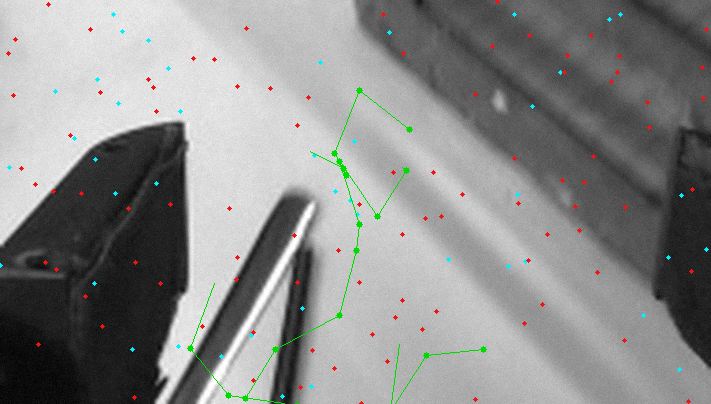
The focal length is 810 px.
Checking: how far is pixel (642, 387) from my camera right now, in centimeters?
18 cm.
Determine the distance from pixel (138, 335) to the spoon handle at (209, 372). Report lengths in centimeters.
11 cm.
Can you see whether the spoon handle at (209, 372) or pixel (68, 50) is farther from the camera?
Pixel (68, 50).
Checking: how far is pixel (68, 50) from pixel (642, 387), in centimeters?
19 cm.
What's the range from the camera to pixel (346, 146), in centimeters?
22 cm.
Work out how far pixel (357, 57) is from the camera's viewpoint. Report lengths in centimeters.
24 cm.
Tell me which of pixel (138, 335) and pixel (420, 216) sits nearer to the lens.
Pixel (138, 335).
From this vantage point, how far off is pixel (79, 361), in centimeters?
7 cm.
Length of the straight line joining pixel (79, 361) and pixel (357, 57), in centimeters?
18 cm.
